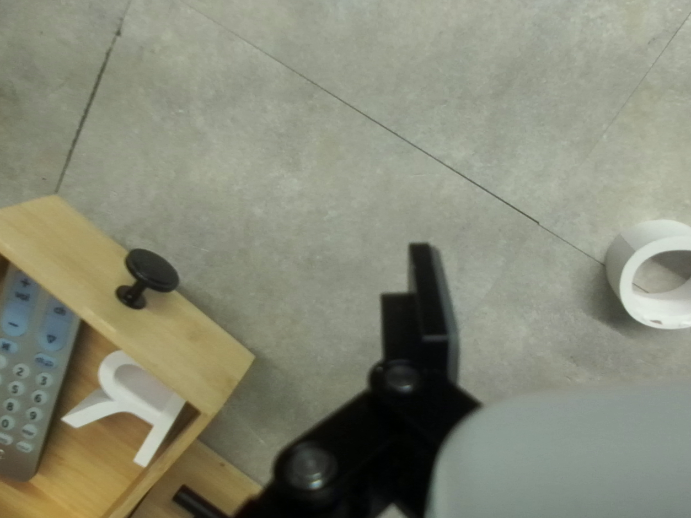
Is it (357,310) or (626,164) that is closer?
(626,164)

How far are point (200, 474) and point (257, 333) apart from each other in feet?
0.390

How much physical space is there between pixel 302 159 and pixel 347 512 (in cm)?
32.9

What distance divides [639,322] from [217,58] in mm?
327

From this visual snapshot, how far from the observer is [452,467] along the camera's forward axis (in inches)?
2.93

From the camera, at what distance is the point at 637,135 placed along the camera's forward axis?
0.359m

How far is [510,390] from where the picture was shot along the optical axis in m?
0.433

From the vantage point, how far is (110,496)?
42.2cm

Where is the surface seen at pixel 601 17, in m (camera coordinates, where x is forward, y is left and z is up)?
(0.342, -0.152, 0.144)

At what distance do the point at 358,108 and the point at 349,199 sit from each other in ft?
0.201

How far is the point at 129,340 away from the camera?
313mm

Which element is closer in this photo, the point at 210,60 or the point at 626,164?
the point at 626,164

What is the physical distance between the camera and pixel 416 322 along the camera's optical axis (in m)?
0.124

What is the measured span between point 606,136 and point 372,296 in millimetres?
190

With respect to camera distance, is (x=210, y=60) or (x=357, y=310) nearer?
(x=210, y=60)

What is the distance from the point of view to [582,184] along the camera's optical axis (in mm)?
375

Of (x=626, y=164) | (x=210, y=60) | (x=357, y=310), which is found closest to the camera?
(x=626, y=164)

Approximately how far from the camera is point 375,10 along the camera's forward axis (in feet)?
1.202

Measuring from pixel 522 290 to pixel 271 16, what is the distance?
0.808 ft

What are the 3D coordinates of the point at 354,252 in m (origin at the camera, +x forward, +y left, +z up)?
(0.422, -0.007, 0.005)

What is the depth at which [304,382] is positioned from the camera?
0.466m

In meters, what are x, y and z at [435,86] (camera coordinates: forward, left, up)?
(0.374, -0.057, 0.110)

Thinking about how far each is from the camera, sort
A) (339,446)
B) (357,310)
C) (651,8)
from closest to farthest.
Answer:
(339,446) < (651,8) < (357,310)
